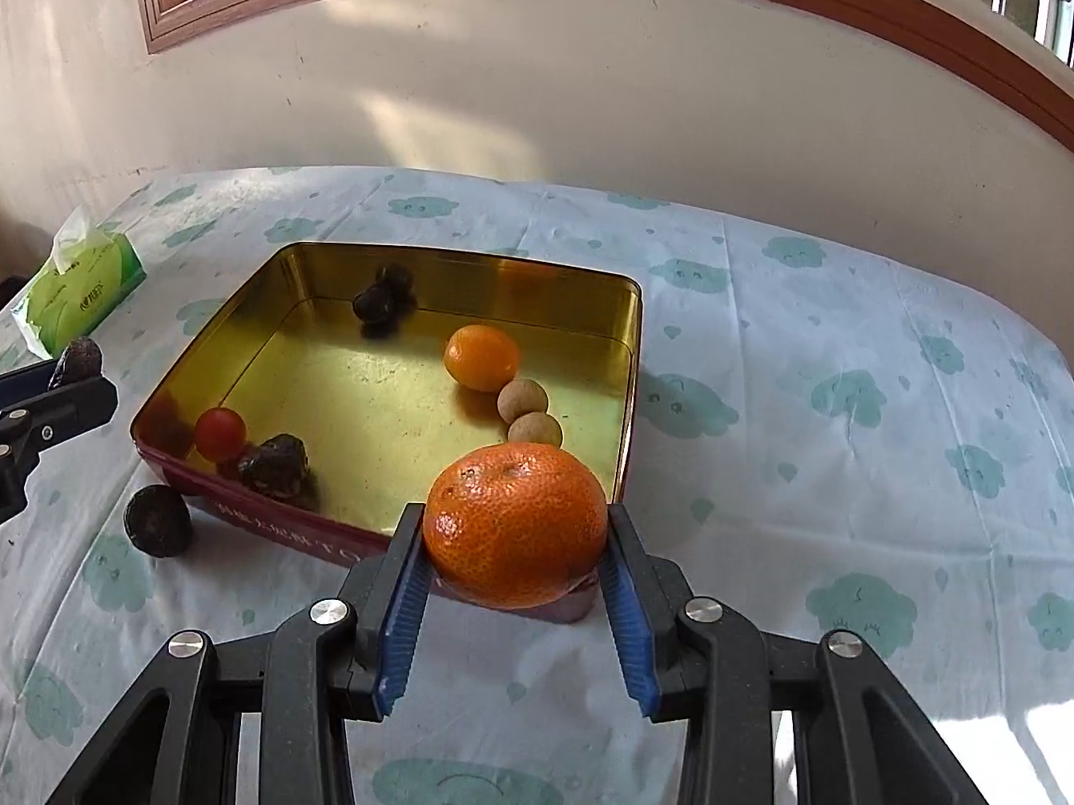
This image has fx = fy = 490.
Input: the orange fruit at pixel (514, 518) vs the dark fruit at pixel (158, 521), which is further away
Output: the dark fruit
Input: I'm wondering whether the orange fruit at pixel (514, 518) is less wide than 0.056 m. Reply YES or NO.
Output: YES
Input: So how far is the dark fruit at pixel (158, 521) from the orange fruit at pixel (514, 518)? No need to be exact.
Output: 20 cm
